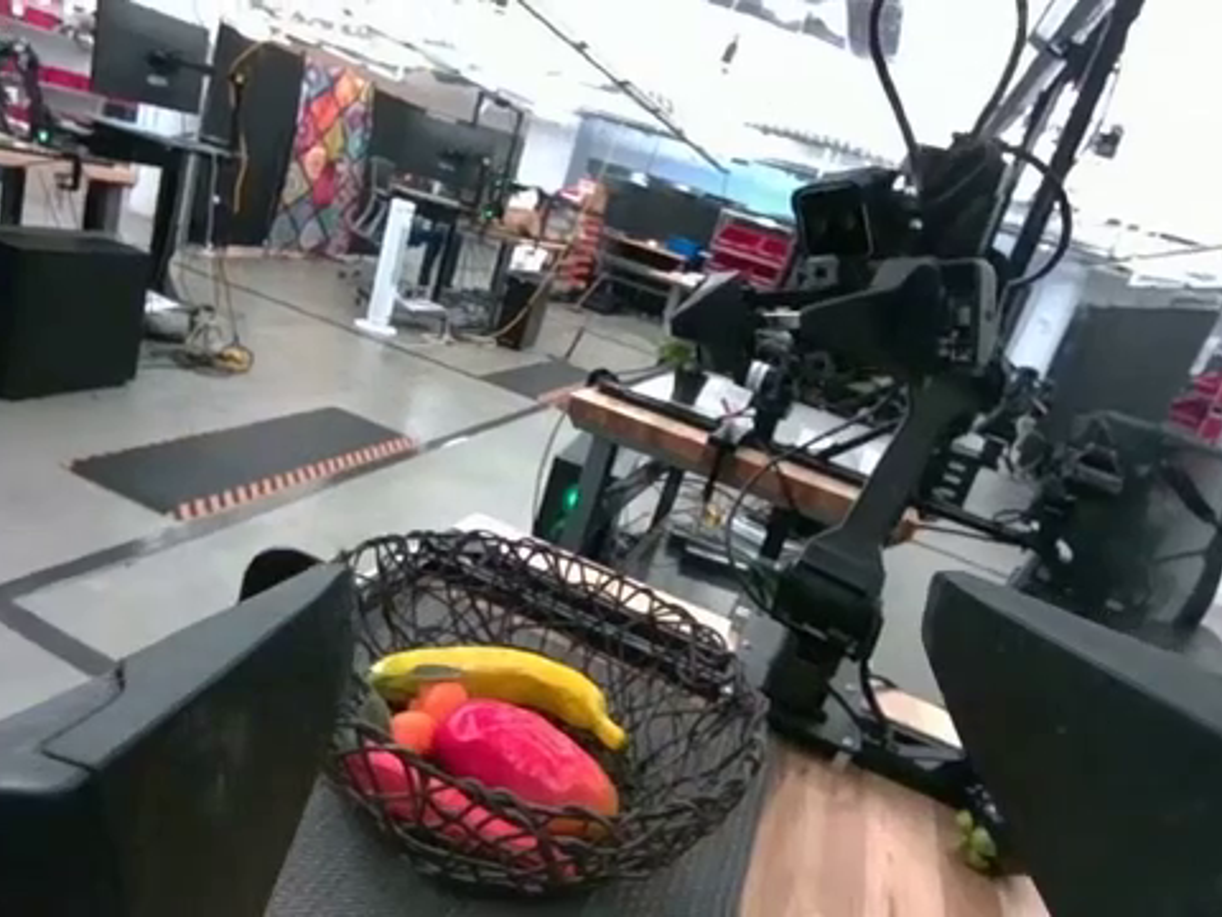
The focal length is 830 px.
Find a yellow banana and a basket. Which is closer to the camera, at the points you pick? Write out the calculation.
Yellow banana: at (502, 673), depth ~ 59.0 cm
Basket: at (456, 587), depth ~ 76.8 cm
Compare the depths: 59.0 < 76.8
Closer to the camera: yellow banana
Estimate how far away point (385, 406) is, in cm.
408.7
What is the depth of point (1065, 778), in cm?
8.1
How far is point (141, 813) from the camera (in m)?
0.063
